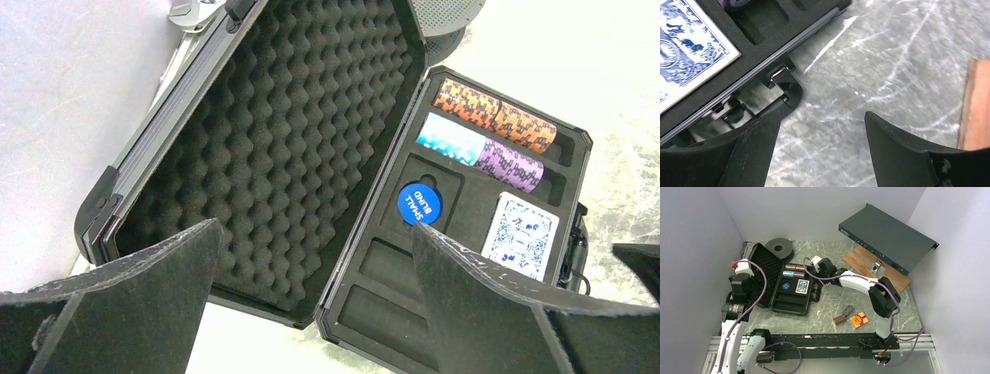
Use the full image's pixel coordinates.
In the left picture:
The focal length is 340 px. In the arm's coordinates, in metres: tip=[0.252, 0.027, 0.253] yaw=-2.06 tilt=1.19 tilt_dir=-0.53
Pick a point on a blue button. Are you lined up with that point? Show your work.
Blue button: pixel (419, 204)
Where the gripper would land, going straight down: (305, 263)
Gap right in the image ≈ 0.126 m
Gap up in the image ≈ 0.068 m
Image right, in the arm's axes = (cos(yaw), sin(yaw)) = (cos(-2.06), sin(-2.06)) = (-0.470, -0.883)
Image up, in the arm's axes = (-sin(yaw), cos(yaw)) = (0.883, -0.470)
Move = gap right × image right + gap up × image up = 0.126 × (-0.470, -0.883) + 0.068 × (0.883, -0.470) = (0.001, -0.143) m
Goal = tip + move = (0.252, 0.027) + (0.001, -0.143) = (0.253, -0.116) m
Length of the move = √(0.001² + (-0.143)²) = 0.143 m
Lined up (within 0.02 m)? 0.143 ≥ 0.02, so no
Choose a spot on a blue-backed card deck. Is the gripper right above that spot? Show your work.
Blue-backed card deck: pixel (521, 234)
Where the gripper would land, going straight down: (305, 263)
Gap right in the image ≈ 0.224 m
Gap up in the image ≈ 0.032 m
Image right, in the arm's axes = (cos(yaw), sin(yaw)) = (cos(-2.06), sin(-2.06)) = (-0.470, -0.883)
Image up, in the arm's axes = (-sin(yaw), cos(yaw)) = (0.883, -0.470)
Move = gap right × image right + gap up × image up = 0.224 × (-0.470, -0.883) + 0.032 × (0.883, -0.470) = (-0.077, -0.213) m
Goal = tip + move = (0.252, 0.027) + (-0.077, -0.213) = (0.175, -0.186) m
Length of the move = √((-0.077)² + (-0.213)²) = 0.226 m
Lined up (within 0.02 m)? 0.226 ≥ 0.02, so no
